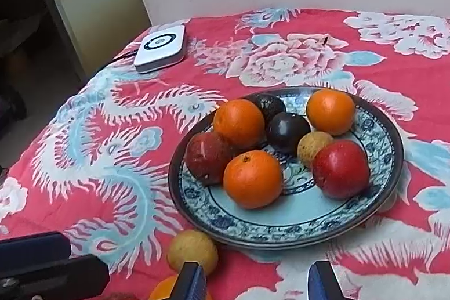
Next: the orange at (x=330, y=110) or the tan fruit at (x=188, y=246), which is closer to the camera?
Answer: tan fruit
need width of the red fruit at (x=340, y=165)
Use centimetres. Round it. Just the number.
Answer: 3
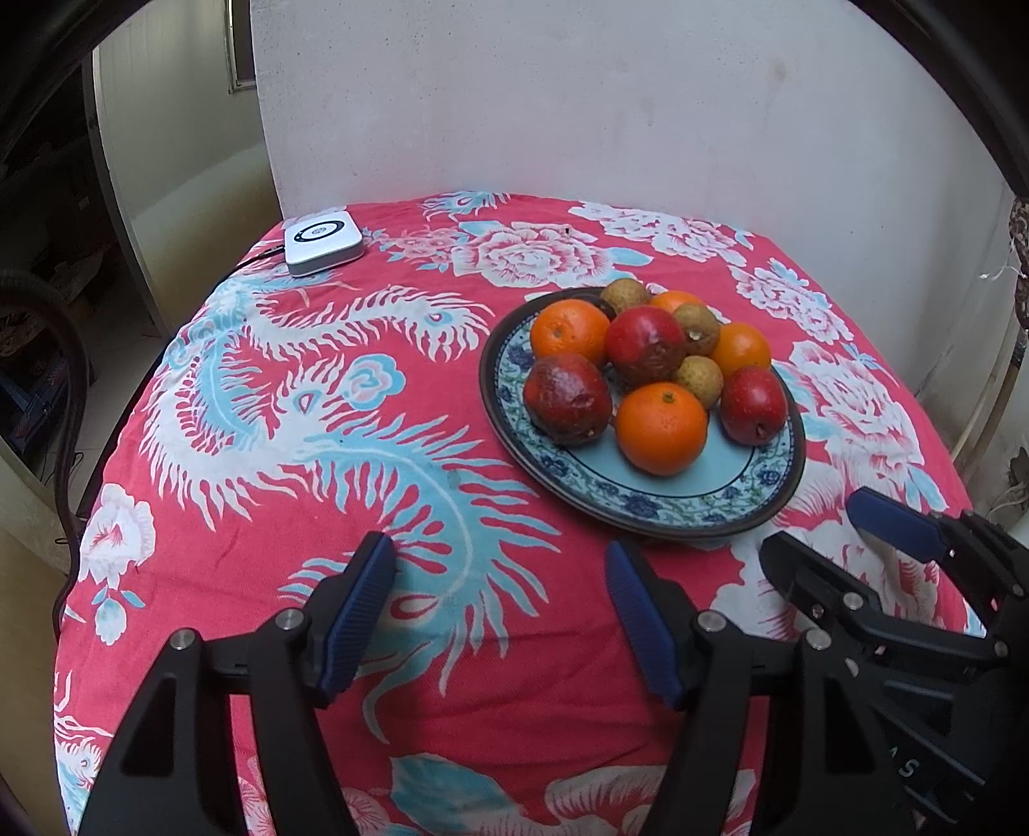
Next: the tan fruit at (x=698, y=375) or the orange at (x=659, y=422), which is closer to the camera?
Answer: orange
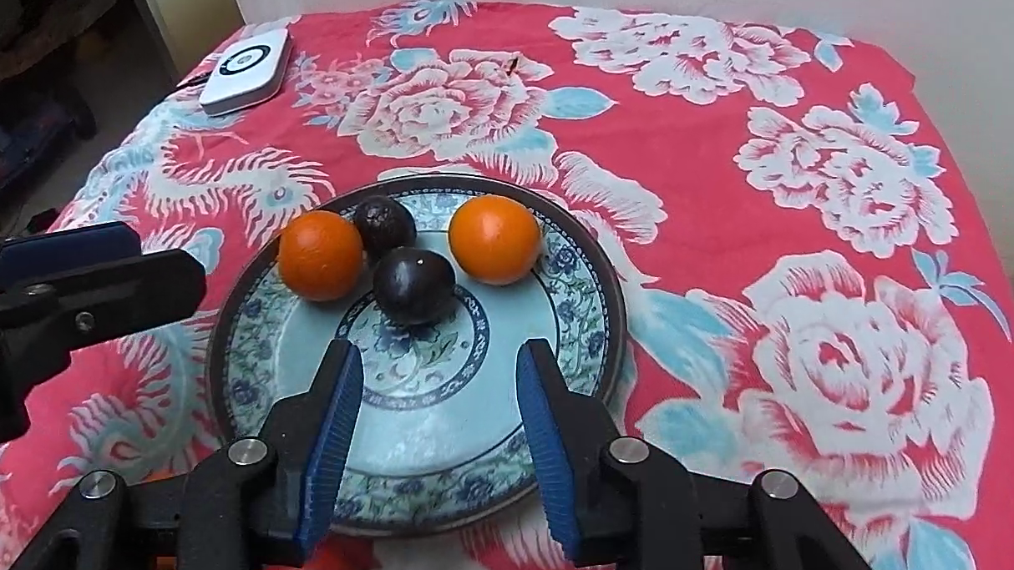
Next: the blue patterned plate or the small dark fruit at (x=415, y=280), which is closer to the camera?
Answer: blue patterned plate
